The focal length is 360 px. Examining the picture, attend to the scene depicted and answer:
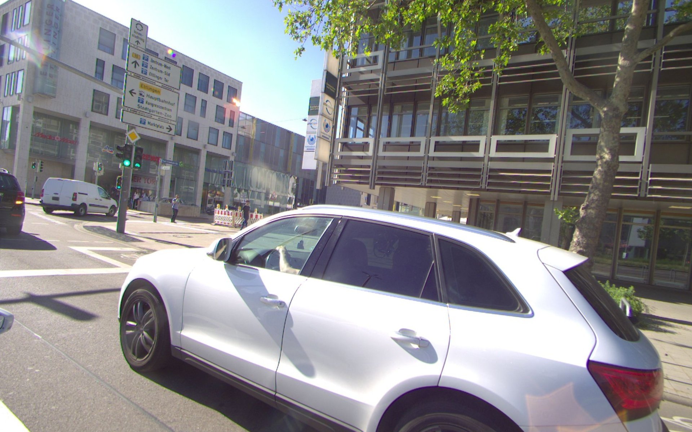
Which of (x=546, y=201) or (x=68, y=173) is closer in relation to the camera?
(x=546, y=201)

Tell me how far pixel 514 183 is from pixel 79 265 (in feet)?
47.8

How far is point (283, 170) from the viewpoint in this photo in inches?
2841

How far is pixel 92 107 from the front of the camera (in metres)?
41.7

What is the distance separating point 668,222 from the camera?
17744 mm

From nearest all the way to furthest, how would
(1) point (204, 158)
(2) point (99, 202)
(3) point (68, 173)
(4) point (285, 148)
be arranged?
(2) point (99, 202)
(3) point (68, 173)
(1) point (204, 158)
(4) point (285, 148)

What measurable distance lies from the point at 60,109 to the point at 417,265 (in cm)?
4996

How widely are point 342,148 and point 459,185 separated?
684 cm

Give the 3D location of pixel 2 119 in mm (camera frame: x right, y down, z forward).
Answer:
(-38490, -11430, 39631)

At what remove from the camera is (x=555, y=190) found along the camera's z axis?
12918mm

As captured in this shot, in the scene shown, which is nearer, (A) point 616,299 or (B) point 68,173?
(A) point 616,299

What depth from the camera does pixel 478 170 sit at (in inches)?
606

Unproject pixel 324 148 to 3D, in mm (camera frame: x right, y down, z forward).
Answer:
(-1137, -3582, 17226)

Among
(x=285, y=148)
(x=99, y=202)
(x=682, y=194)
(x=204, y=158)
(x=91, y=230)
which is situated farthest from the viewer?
(x=285, y=148)

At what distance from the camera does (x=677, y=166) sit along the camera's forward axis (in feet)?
37.1

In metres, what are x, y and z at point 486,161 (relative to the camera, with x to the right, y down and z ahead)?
(5.56, -2.50, 14.23)

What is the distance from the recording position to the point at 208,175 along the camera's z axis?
58309 mm

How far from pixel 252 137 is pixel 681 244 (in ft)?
194

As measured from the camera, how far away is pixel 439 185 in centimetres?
1504

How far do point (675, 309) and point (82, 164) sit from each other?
51.5m

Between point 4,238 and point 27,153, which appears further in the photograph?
point 27,153

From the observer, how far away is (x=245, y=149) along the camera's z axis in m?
64.1

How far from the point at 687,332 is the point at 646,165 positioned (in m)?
6.39
